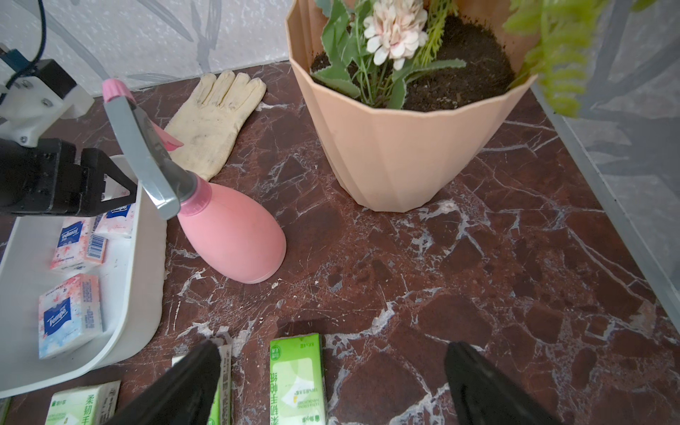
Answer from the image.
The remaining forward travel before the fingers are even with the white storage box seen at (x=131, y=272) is fourteen centimetres.
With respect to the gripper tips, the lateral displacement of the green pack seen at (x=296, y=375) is four centimetres left.
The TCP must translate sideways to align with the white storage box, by twenty-two centimetres left.
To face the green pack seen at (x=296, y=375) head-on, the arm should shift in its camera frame down.
